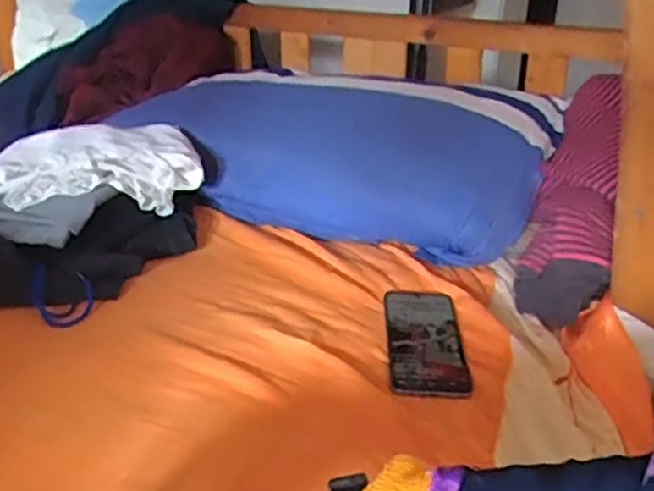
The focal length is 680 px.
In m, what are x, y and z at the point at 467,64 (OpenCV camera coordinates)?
(0.240, -0.309, 1.161)

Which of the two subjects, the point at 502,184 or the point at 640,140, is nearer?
the point at 640,140

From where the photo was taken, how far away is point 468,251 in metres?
0.862

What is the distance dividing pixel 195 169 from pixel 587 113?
0.523 metres

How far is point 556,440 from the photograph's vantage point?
568mm

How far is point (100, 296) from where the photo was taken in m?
0.766

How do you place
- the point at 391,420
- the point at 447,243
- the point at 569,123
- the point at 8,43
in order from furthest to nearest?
1. the point at 8,43
2. the point at 569,123
3. the point at 447,243
4. the point at 391,420

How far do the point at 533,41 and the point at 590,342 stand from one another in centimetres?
58.2

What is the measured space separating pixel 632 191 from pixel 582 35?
1.581 feet

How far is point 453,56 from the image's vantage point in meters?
1.158

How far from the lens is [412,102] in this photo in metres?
0.998

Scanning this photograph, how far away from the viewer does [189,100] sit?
3.647ft

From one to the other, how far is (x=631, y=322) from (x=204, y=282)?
1.528 feet

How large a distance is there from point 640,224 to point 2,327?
63.5 cm

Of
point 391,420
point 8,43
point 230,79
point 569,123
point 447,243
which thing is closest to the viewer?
point 391,420

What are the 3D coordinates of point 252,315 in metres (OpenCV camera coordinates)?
(-0.081, 0.076, 0.736)

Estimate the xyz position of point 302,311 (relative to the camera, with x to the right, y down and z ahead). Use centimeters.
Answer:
(-2.7, 7.2, 74.9)

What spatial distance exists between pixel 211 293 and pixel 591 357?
1.360 ft

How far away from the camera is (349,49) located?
123.6 centimetres

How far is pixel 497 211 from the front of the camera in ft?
2.851

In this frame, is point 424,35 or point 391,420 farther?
point 424,35

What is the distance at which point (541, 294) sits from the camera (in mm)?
740
